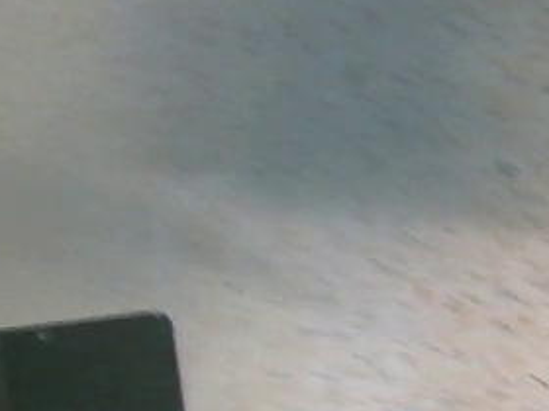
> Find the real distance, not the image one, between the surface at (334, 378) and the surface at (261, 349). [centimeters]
4.8 centimeters
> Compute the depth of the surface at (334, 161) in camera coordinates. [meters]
0.282 meters
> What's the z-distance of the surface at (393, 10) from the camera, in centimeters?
25.5 centimeters
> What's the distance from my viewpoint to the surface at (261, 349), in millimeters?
327 millimeters
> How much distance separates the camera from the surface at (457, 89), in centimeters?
23.4 centimeters
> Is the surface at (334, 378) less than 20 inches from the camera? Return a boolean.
True
